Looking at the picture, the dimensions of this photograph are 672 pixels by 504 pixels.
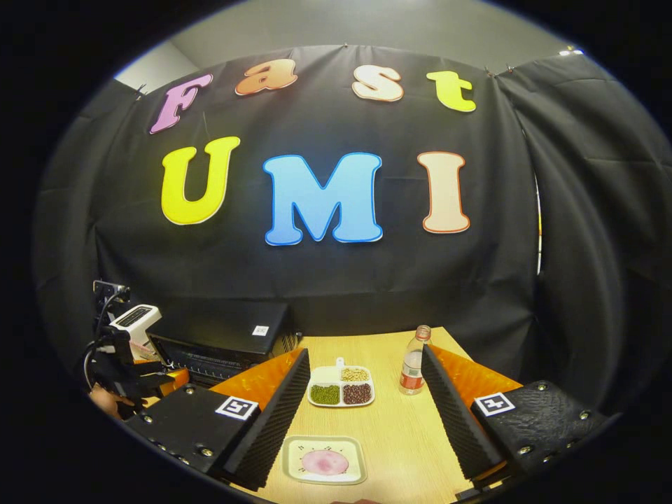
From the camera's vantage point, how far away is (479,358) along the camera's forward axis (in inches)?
24.32

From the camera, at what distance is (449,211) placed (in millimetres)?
576

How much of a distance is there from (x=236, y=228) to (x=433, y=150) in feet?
2.053

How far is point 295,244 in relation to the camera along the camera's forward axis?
0.612m

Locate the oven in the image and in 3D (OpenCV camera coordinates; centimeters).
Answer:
(220, 336), at (-24.8, 19.5, 39.2)

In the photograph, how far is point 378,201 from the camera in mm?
579

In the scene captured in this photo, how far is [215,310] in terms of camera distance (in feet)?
1.676

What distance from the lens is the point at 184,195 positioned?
564 millimetres

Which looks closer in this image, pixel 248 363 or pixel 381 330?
pixel 248 363

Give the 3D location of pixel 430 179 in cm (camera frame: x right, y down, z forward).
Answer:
(26.2, -23.5, 56.0)

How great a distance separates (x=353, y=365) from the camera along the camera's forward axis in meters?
0.537

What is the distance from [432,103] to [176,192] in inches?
34.33

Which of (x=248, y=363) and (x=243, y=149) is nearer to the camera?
(x=248, y=363)

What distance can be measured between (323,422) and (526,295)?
0.781 meters

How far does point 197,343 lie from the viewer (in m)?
0.355

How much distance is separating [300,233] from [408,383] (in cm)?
50.3

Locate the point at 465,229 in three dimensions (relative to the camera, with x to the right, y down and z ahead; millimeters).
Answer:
(384, -78, 587)
